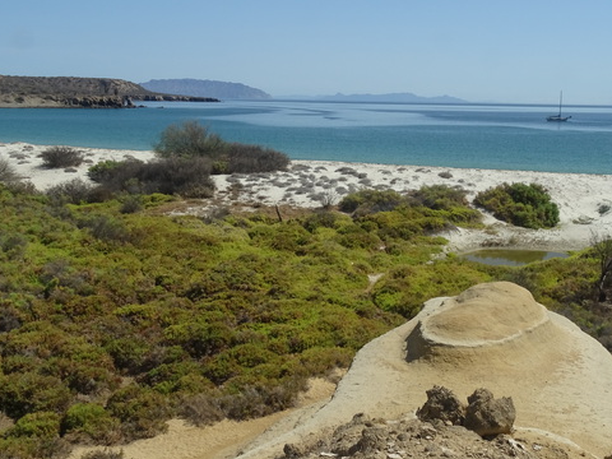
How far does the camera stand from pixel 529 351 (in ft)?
43.4

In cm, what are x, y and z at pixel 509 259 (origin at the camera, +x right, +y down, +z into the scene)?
(936, 138, 2850)

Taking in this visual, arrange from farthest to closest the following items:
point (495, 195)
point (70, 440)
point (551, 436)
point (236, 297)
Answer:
point (495, 195), point (236, 297), point (70, 440), point (551, 436)

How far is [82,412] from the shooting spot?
1220 centimetres

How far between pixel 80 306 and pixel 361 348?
8.34m

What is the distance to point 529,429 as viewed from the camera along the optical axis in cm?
992

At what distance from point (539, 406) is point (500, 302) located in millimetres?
3329

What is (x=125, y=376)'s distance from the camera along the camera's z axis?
48.5 feet

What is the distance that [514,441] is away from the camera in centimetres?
881

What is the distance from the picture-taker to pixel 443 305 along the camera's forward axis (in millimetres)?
15564

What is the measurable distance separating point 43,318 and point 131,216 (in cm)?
1329

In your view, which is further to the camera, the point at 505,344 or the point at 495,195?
the point at 495,195

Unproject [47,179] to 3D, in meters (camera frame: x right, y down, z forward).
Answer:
(-17.14, -3.33, 42.53)

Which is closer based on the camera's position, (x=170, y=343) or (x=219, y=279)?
(x=170, y=343)

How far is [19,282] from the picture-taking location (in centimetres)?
1929

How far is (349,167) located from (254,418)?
122 ft

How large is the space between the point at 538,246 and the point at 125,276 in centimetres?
2002

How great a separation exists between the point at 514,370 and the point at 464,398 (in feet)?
5.70

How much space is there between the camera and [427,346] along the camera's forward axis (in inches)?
517

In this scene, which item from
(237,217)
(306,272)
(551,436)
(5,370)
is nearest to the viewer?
(551,436)

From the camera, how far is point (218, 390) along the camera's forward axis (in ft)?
44.6

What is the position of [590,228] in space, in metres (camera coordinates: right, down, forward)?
(15.68, -0.04, 33.94)
